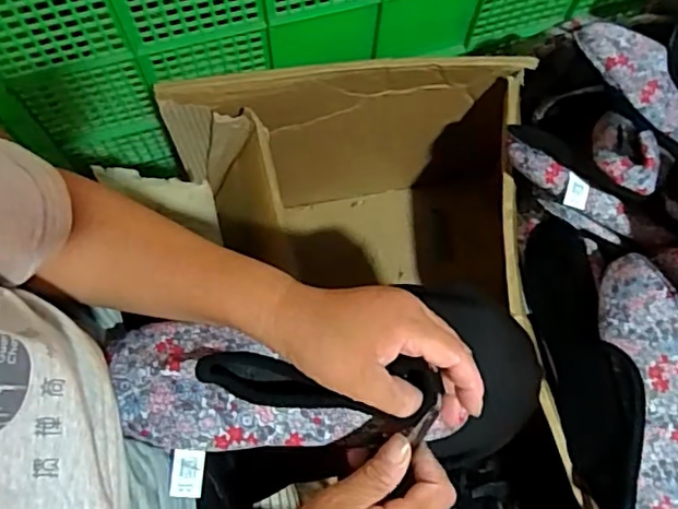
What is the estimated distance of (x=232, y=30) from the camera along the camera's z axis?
729 mm

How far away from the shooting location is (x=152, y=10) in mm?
669

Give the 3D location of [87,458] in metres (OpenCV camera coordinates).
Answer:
(-0.124, 0.100, 0.306)

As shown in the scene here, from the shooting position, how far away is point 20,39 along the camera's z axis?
65.1 centimetres

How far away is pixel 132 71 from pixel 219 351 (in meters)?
0.46

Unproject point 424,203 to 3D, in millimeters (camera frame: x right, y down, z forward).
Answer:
(133, -79, 981)

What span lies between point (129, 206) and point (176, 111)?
35.4 centimetres

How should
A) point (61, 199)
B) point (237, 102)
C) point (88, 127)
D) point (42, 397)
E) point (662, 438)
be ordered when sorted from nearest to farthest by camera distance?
point (42, 397), point (61, 199), point (662, 438), point (237, 102), point (88, 127)

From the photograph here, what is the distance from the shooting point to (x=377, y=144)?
0.86m

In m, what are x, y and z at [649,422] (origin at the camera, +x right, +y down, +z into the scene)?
(0.270, 0.146, 0.553)

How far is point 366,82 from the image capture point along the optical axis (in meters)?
0.75

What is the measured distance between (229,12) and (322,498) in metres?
0.55

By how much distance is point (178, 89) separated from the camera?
0.71 meters

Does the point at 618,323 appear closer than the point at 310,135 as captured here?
Yes

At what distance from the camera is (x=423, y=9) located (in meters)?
0.79

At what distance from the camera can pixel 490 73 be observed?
2.417 feet

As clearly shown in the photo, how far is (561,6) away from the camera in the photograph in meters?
0.89

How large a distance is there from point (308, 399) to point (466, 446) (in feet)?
0.55

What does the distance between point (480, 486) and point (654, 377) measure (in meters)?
0.31

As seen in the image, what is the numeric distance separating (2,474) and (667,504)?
0.52 meters

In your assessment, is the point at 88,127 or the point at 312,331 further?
the point at 88,127

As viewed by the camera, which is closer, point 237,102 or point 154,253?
point 154,253

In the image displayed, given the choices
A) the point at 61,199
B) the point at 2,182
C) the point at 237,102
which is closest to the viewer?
the point at 2,182
